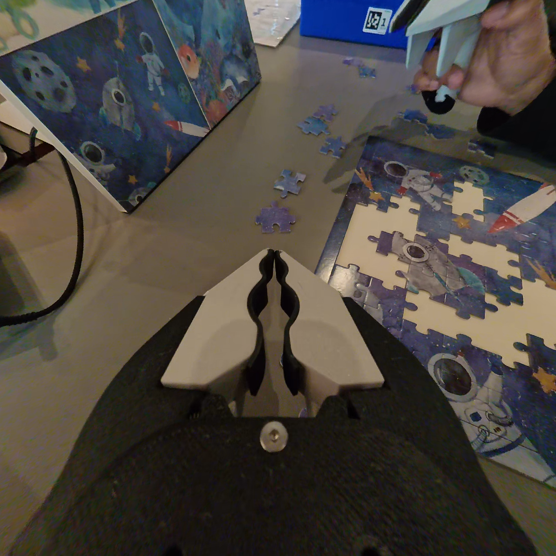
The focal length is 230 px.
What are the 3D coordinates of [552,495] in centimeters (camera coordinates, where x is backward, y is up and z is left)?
(-13.5, -12.6, -15.9)

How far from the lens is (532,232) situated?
232 millimetres

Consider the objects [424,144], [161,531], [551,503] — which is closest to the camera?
[161,531]

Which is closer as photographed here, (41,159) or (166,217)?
(166,217)

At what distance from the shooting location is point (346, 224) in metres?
0.23

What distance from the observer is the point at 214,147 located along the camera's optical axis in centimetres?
27.4

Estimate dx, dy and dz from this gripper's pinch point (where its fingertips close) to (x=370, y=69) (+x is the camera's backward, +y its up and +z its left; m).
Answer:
(-0.237, 0.334, -0.155)

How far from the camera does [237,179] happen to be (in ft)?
0.82

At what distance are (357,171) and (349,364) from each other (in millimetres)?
253

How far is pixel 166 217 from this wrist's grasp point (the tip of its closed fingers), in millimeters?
134

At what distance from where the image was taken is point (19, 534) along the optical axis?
0.12m

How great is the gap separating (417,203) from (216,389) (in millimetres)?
267

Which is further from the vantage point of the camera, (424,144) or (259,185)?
(424,144)

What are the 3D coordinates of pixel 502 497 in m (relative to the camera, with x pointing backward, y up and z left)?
(-0.134, -0.126, -0.129)

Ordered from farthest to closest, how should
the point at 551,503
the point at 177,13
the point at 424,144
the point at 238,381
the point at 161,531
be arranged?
the point at 424,144 → the point at 177,13 → the point at 551,503 → the point at 238,381 → the point at 161,531

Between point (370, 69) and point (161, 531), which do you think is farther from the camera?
point (370, 69)

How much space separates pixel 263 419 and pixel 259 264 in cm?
7.7

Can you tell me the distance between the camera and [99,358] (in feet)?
0.52

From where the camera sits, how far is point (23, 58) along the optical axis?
0.471ft

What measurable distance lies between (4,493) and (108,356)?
0.08 meters

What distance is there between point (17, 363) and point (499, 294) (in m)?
0.37

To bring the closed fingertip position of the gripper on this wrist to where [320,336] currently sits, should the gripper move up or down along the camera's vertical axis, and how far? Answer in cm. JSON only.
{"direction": "down", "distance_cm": 3.4}

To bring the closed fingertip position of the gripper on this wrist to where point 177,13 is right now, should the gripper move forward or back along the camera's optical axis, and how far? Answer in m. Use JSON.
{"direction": "forward", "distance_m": 0.070}

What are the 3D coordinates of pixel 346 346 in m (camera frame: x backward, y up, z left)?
(-0.076, -0.022, -0.022)

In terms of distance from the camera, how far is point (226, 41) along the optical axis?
0.919 feet

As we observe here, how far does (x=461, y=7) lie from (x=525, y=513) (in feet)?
1.11

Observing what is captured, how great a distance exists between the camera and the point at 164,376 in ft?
0.22
